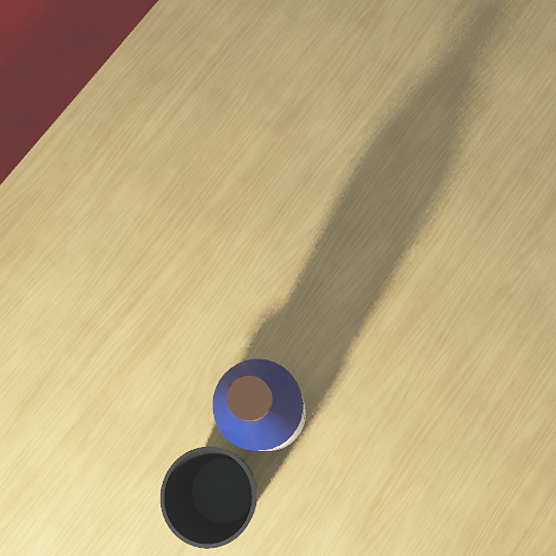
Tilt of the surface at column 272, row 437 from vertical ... 29 deg
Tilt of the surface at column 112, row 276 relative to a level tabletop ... 0 deg
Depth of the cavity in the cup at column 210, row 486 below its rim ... 85 millimeters
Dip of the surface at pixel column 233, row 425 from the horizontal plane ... 61 deg
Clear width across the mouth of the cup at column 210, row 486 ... 72 millimeters
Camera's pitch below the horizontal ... 75 deg
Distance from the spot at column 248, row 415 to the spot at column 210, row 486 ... 206 millimeters
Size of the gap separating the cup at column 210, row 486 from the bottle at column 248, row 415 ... 9 millimeters
